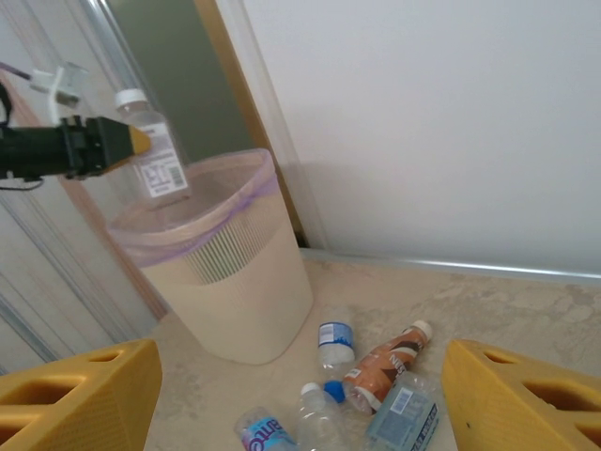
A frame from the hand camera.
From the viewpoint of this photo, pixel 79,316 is 77.7 centimeters away.
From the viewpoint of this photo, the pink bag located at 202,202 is 74.5 centimeters away.
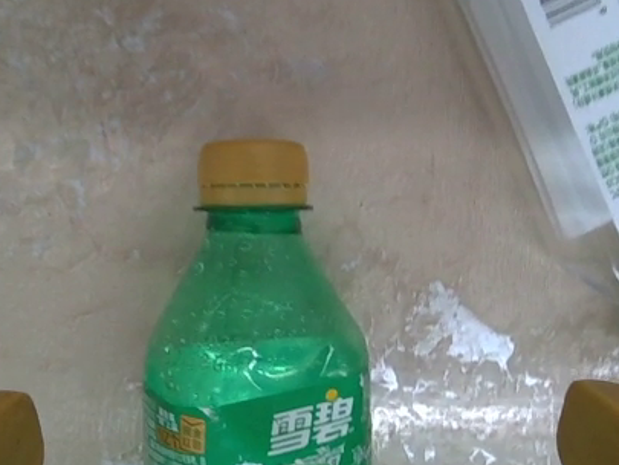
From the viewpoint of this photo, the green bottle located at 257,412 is 14.0 centimeters away.
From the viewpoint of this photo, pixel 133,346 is 19.4 centimeters away.
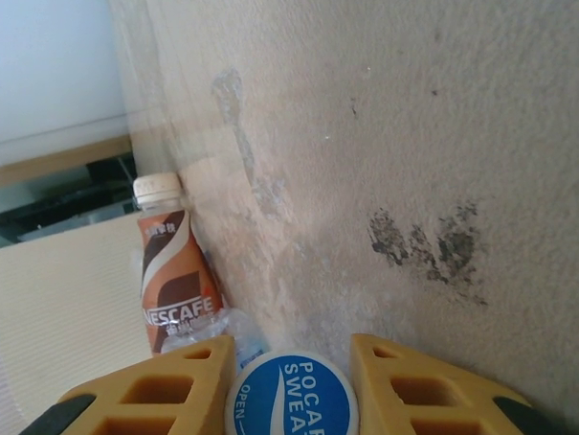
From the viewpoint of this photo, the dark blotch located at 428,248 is 7.1 centimeters away.
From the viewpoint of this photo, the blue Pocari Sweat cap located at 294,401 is 8.1 centimeters away.
